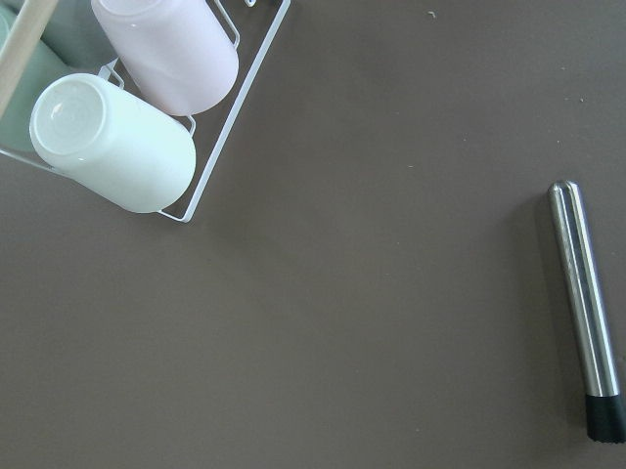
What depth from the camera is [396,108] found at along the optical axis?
400 mm

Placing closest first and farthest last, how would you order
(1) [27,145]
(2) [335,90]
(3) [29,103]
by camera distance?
(3) [29,103], (1) [27,145], (2) [335,90]

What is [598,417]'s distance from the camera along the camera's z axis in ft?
1.159

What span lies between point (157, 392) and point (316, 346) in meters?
0.145

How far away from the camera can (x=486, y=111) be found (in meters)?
0.394

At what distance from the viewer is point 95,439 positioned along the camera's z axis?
40.0cm

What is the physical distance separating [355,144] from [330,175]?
36 millimetres

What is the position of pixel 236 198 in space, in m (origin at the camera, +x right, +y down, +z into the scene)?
(-0.069, -0.034, 0.406)

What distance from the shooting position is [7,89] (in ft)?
0.802

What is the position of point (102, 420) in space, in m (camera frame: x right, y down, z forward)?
(-0.187, 0.162, 0.401)

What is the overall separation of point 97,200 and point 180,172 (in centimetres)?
15.3

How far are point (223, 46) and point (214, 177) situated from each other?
13.1 centimetres

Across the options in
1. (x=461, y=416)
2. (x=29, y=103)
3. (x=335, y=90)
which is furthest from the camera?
(x=335, y=90)

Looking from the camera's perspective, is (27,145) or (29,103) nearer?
(29,103)

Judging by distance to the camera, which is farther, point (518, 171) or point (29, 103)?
point (518, 171)

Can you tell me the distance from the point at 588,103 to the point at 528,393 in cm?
25.1

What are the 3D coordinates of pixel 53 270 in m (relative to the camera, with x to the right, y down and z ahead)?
(-0.237, 0.030, 0.415)

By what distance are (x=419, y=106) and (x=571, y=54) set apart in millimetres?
138

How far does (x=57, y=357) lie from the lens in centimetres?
40.9

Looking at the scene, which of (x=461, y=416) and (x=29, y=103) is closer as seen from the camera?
(x=29, y=103)

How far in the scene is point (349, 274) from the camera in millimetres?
394

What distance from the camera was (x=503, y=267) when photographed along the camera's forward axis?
38.4 centimetres

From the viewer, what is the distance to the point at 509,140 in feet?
1.283
